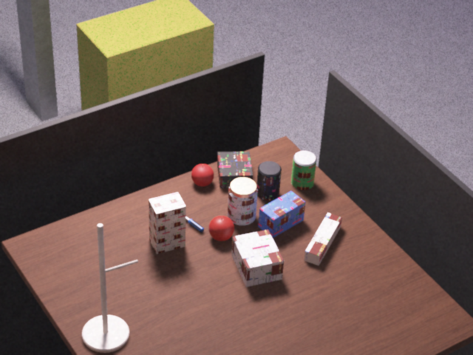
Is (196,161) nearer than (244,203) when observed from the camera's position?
No

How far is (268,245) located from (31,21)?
2128 millimetres

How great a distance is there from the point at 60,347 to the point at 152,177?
0.760 meters

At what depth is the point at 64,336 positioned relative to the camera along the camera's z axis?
3.139m

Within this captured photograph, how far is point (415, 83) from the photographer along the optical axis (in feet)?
18.670

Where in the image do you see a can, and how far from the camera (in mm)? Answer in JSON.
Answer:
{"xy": [268, 180], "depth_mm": 3535}

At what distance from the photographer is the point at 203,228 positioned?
11.377 ft

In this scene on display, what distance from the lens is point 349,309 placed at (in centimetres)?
325.7

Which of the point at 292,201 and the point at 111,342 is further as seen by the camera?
the point at 292,201

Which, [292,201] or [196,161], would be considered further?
[196,161]

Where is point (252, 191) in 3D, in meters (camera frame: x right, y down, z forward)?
(0.048, 0.041, 3.433)

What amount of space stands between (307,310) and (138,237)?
574 mm

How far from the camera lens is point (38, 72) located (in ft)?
16.916

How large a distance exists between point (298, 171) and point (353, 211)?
0.215 metres

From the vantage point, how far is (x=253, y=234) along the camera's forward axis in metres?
3.365

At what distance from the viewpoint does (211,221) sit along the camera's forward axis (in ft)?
11.240

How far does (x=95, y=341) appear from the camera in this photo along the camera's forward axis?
3111mm

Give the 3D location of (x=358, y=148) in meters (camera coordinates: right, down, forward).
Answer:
(0.409, -0.098, 3.792)
